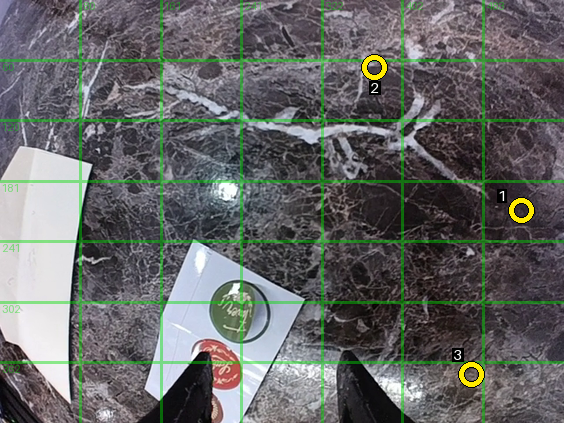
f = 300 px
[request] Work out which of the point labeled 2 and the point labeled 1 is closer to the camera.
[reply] The point labeled 1
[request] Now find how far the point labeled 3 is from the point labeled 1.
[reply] 81 millimetres
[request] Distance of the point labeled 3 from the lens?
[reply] 109 millimetres
